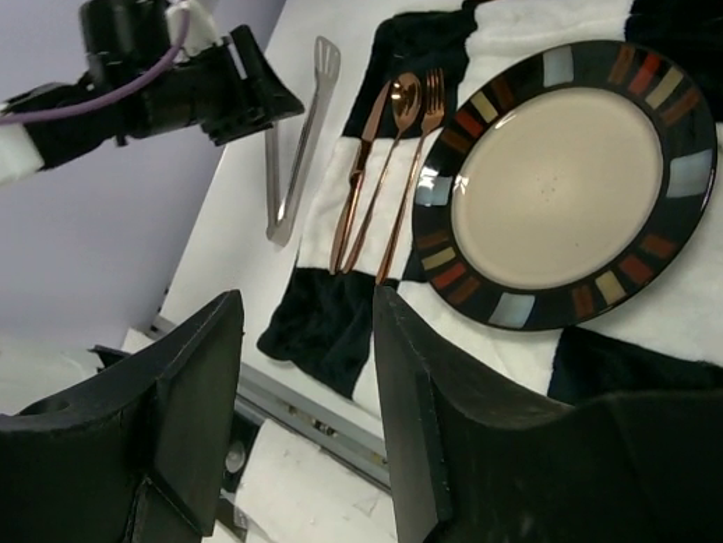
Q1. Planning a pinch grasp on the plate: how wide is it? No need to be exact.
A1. Roughly 21 cm.

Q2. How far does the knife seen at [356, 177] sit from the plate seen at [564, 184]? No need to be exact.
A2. ~22 cm

